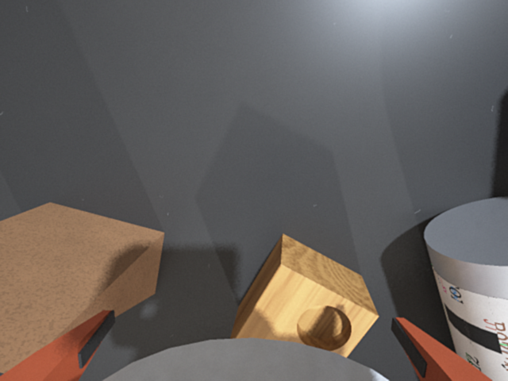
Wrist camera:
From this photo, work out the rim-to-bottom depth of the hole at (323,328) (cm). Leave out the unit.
0.9
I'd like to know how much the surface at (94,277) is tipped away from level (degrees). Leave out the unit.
90
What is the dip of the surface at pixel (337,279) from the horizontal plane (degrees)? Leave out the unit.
90
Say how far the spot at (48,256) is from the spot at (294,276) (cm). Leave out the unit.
12.0
